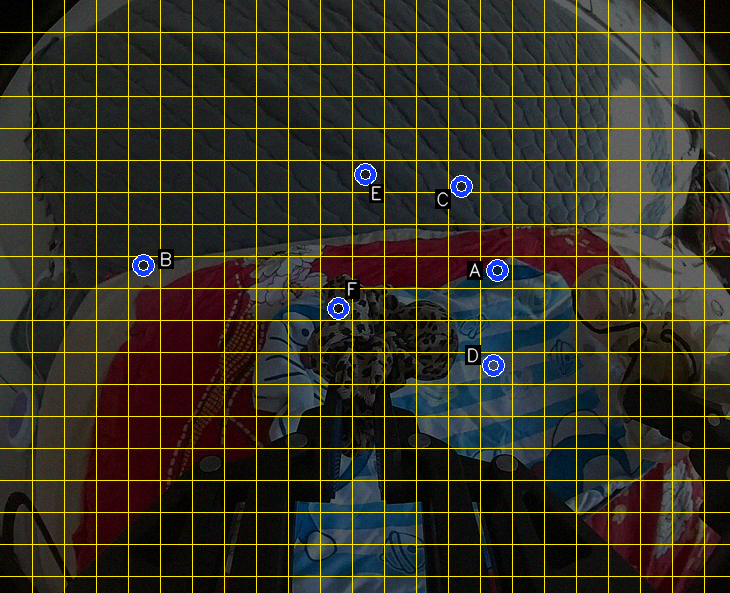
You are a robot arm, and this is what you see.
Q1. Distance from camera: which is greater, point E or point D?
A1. point E

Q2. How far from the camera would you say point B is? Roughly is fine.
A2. around 40 cm

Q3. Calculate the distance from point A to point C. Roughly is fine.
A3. around 24 cm

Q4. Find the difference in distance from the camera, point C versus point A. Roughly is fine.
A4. around 17 cm

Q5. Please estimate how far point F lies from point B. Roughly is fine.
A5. around 49 cm

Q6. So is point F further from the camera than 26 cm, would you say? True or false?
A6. false

